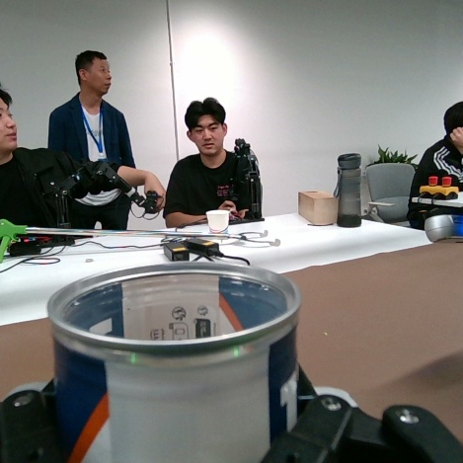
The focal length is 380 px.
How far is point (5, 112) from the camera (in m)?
1.306
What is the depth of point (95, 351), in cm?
9.2
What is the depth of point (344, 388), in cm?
40.8
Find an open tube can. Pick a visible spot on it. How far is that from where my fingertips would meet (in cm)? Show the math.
Where the fingertips would meet: pixel (188, 374), depth ≈ 16.4 cm
Open tube can: pixel (175, 369), depth ≈ 9.0 cm
Ahead = object depth − fingertip depth = 9.0 − 16.4 = -7.4 cm
Right of the fingertips ≈ 0.2 cm
Down from the fingertips ≈ -2.9 cm
Total distance = √(ahead² + right² + down²) = √((-7.4)² + 0.2² + (-2.9)²) = 8.0 cm
